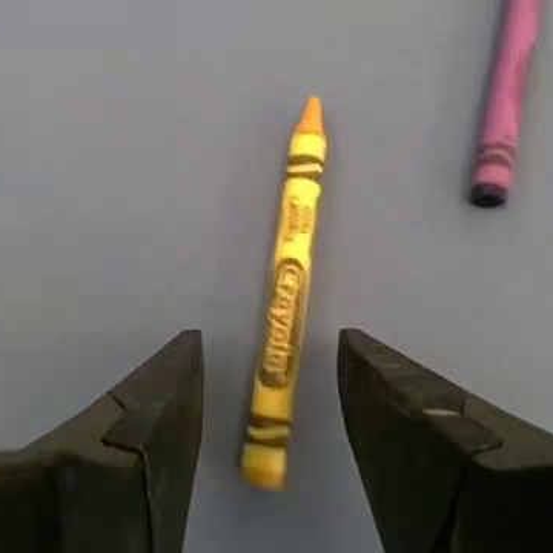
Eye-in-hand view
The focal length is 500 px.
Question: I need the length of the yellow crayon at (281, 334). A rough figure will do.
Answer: It's about 9 cm long.

